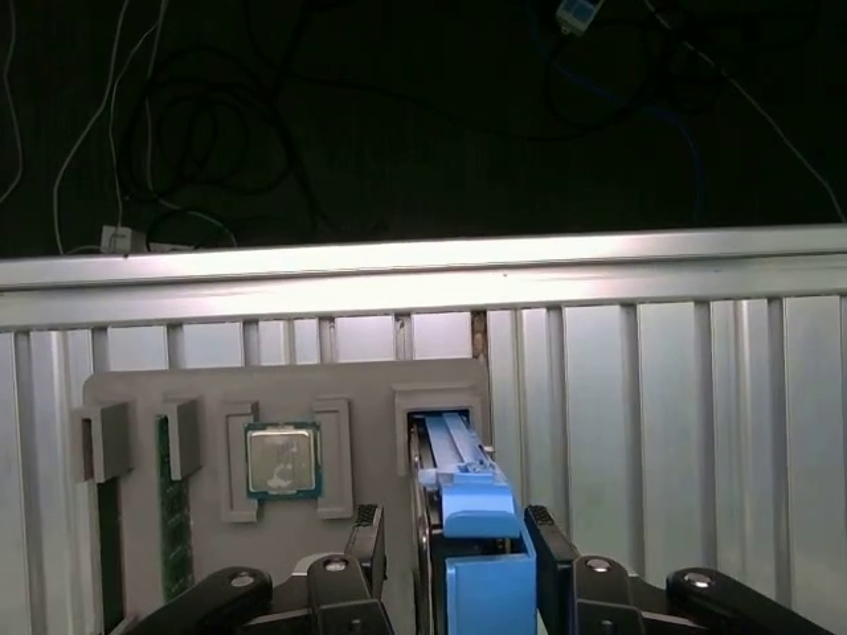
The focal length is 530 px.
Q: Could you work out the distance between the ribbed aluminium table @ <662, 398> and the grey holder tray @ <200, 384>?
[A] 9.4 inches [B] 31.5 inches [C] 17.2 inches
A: A
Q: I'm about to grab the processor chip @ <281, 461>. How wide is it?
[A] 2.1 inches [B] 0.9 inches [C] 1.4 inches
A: C
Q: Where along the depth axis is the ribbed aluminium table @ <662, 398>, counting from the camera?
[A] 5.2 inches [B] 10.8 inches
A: B
